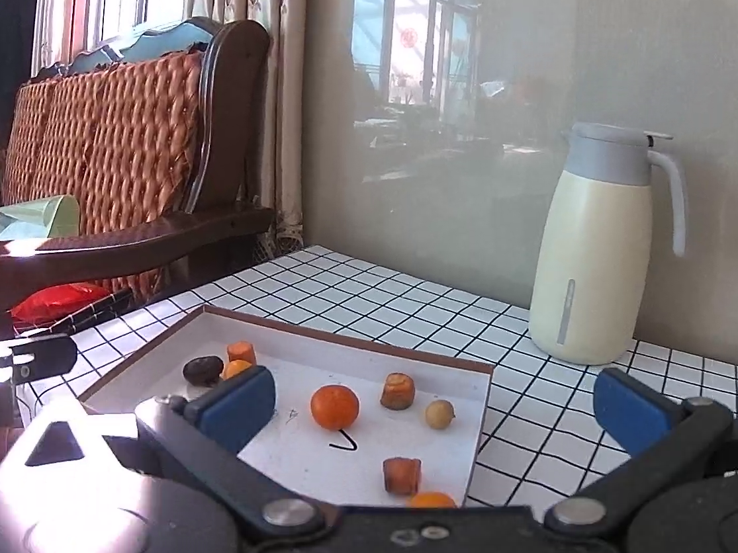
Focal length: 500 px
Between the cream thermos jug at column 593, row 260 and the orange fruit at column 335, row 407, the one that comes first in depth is the orange fruit.
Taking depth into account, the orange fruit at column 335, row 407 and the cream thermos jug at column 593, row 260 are 305 mm apart.
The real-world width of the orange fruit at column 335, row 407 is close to 43 mm.
